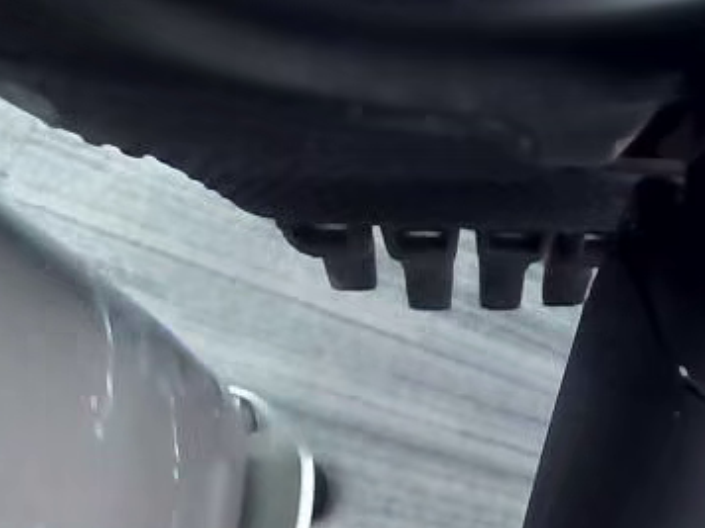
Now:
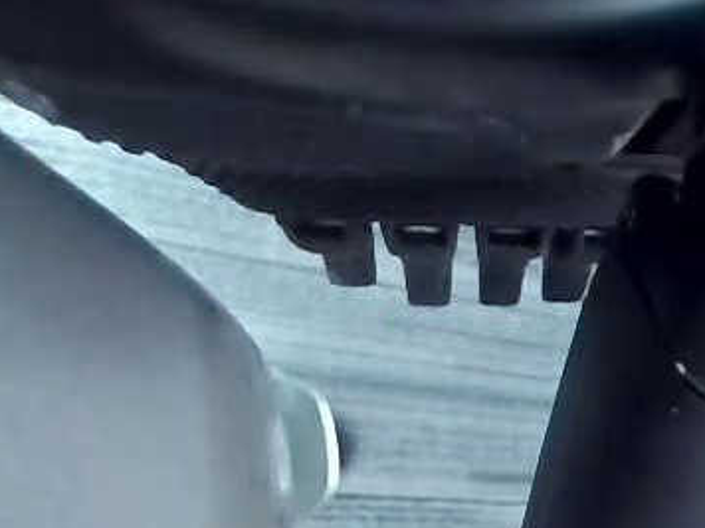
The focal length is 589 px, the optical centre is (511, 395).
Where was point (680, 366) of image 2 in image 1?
on the gripper
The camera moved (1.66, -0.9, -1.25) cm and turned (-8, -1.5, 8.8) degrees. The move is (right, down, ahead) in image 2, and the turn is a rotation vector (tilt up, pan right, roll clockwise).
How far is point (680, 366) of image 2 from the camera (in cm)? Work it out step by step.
Same point in image 1: it moves with the camera, so can't triangulate
Depth ≈ 4.2 cm
